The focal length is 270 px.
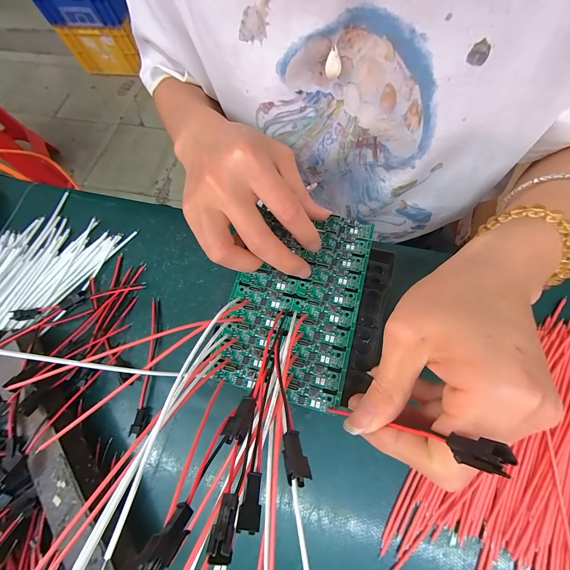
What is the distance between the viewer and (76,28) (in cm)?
128.7

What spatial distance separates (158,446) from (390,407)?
16.6 centimetres

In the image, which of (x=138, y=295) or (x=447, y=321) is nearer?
(x=447, y=321)

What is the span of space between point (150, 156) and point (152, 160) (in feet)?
0.08

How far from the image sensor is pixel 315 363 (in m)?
0.18

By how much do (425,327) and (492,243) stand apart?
6.6 cm

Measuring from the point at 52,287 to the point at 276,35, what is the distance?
0.26 metres

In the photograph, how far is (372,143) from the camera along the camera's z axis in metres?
0.20

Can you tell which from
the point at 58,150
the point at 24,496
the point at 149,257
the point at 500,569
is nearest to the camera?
the point at 500,569

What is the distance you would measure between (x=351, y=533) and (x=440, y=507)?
57mm

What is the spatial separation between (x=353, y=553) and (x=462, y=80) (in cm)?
29.1

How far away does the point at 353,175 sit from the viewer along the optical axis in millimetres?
243

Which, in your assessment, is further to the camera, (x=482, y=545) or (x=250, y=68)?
(x=250, y=68)

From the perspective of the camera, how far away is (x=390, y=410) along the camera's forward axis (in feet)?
0.42

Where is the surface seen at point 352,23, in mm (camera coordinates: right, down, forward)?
(40, -154, 160)

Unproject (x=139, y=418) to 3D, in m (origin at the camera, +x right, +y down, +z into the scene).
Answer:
(-0.104, 0.096, 0.199)

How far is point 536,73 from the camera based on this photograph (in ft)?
0.52

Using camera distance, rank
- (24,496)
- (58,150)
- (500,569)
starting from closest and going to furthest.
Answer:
(500,569) < (24,496) < (58,150)

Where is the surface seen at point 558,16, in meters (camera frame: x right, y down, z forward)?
(0.142, -0.139, 0.140)

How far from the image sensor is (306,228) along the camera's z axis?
18.7cm

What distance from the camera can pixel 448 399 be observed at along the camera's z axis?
108mm

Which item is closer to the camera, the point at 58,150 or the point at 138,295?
the point at 138,295

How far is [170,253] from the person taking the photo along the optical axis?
0.814ft
